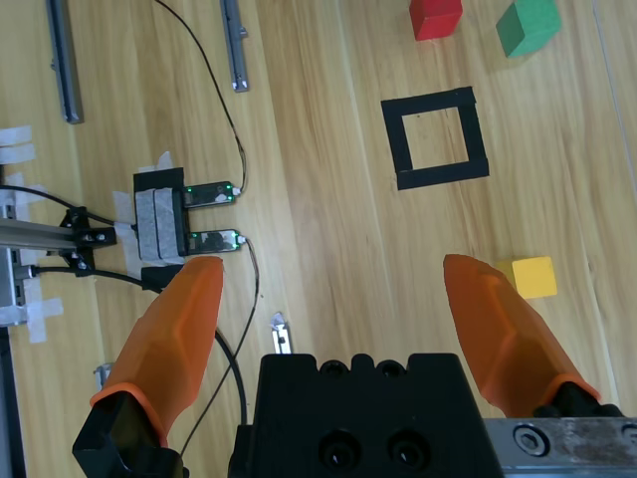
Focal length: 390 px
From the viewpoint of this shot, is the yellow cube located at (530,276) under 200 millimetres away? no
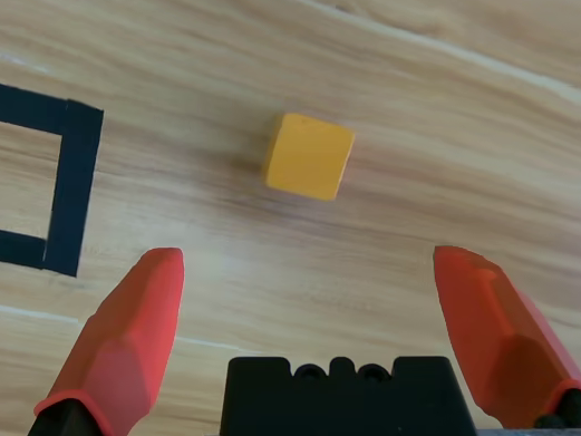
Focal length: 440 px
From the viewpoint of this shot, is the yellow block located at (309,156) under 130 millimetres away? no
